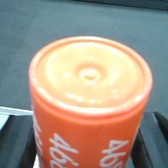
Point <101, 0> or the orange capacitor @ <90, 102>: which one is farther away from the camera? point <101, 0>
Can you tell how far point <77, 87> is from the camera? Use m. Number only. 0.080
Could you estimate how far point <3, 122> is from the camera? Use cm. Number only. 42.9
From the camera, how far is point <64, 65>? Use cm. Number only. 8.8
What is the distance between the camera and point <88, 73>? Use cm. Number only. 8.7
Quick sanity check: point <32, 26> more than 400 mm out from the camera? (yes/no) Yes
